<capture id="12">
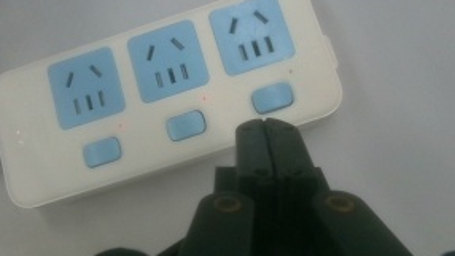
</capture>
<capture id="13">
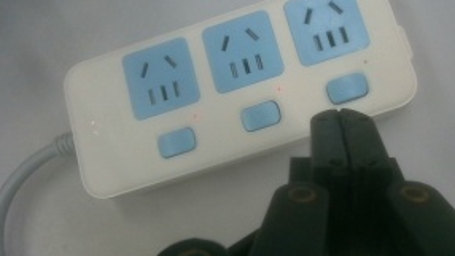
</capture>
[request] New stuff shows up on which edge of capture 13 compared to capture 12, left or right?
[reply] left
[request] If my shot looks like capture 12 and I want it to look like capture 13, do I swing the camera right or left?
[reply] left
